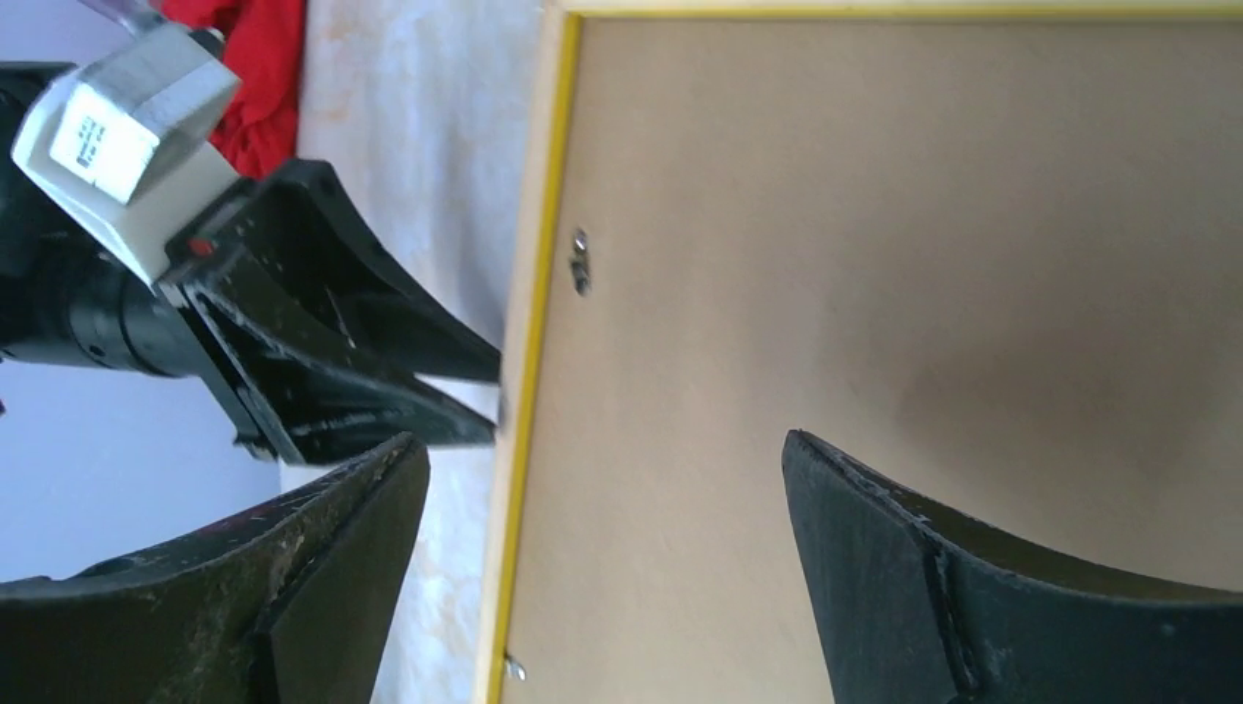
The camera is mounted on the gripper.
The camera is six inches above the tabletop.
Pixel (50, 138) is six inches above the tabletop.
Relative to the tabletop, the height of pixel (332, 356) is three inches.
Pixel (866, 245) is zero inches above the tabletop.
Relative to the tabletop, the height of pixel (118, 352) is six inches.
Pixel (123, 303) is five inches above the tabletop.
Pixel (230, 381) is four inches above the tabletop.
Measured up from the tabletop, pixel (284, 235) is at three inches.
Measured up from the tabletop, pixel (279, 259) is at four inches.
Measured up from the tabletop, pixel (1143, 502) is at zero inches.
